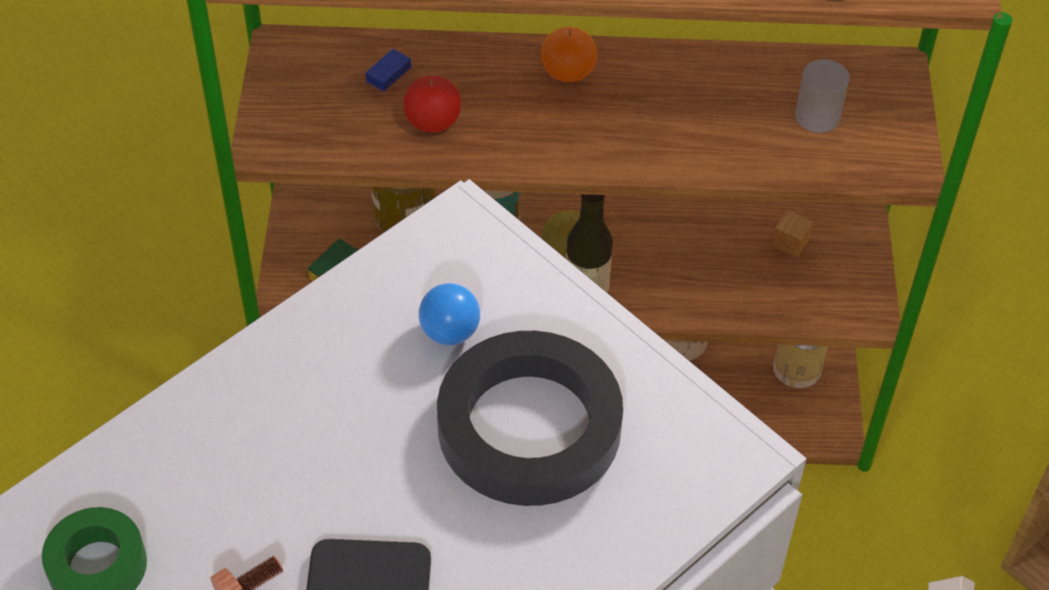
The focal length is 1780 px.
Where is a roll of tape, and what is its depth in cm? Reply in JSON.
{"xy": [529, 472], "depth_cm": 106.5}
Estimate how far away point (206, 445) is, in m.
1.102
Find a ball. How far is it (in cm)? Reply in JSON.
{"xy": [449, 314], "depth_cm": 112.2}
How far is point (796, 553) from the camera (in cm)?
257.4
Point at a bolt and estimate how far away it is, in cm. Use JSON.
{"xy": [248, 578], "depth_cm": 102.5}
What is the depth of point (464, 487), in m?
1.087
